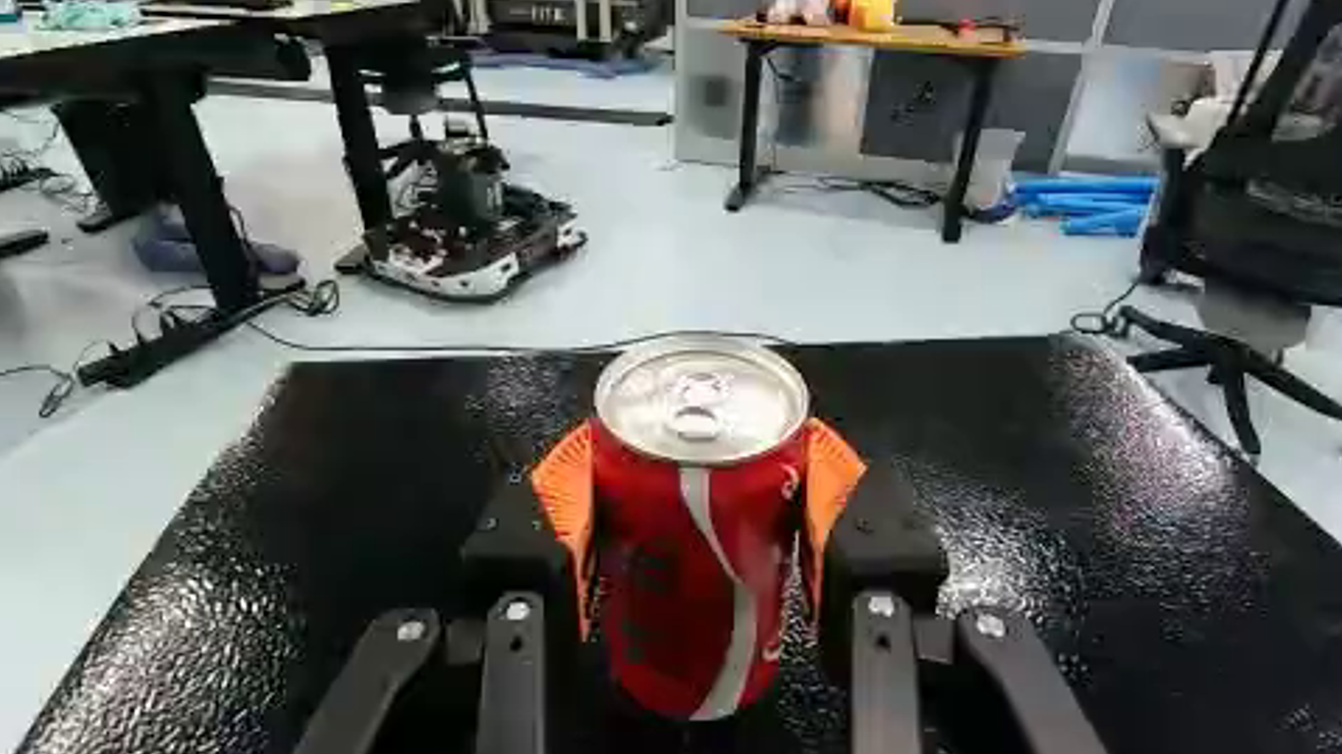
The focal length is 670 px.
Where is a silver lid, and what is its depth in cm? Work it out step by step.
Pixel: (701, 405)
Edge pixels: (595, 399), (808, 399)
Span in pixels = 808 - 595 = 213 px
Physical span ~ 5.3 cm
Depth = focal length * physical span / span in pixels = 670 * 5.3 / 213 = 16.7 cm
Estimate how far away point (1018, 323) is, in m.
2.054
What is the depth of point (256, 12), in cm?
162.4
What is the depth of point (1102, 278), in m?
2.349
